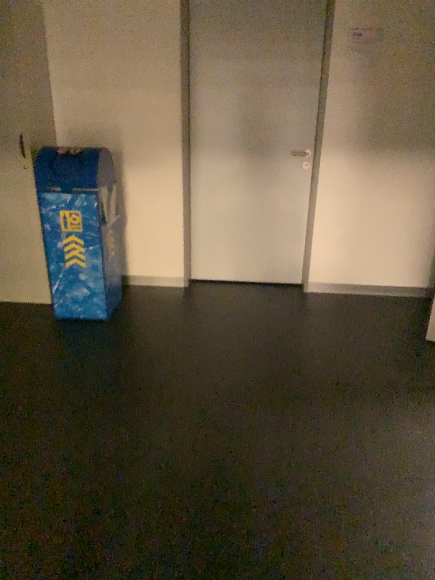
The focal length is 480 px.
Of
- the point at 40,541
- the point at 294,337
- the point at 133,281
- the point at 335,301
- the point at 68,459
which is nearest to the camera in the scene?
the point at 40,541

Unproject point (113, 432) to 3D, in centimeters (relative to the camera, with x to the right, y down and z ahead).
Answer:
(-46, 67, 218)

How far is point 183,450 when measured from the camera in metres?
2.08

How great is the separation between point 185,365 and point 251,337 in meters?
0.51

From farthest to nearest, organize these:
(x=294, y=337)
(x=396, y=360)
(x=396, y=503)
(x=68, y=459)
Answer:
(x=294, y=337) > (x=396, y=360) > (x=68, y=459) > (x=396, y=503)

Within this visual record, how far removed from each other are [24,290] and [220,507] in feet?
7.49

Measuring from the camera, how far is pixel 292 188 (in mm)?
3580

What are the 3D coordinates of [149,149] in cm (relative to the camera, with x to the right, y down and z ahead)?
(-47, -94, 341)

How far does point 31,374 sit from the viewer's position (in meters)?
2.62

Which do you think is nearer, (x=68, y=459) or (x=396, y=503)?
(x=396, y=503)

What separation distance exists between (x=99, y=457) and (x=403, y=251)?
2.60 meters

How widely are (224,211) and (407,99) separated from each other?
4.77 ft

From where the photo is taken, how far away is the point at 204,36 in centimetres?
324

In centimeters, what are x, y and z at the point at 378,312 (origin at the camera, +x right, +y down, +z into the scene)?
(113, 20, 339)

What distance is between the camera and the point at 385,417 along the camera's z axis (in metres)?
2.33

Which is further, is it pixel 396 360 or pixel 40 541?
pixel 396 360

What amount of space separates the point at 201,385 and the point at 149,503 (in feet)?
2.69

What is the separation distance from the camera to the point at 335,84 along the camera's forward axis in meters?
3.16

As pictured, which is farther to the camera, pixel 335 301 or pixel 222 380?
pixel 335 301

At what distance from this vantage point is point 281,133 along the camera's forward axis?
11.3 ft

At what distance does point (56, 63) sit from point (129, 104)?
0.53 meters

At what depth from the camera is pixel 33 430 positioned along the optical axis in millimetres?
2189

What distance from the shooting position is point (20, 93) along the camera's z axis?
3.03 metres
